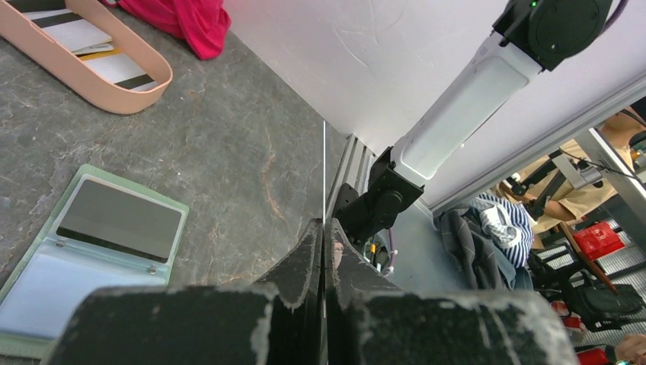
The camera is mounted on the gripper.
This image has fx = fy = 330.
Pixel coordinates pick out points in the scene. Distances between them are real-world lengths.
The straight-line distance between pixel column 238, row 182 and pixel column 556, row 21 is 39 cm.
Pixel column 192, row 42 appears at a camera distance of 51 cm.
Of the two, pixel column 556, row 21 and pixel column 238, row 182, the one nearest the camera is pixel column 556, row 21.
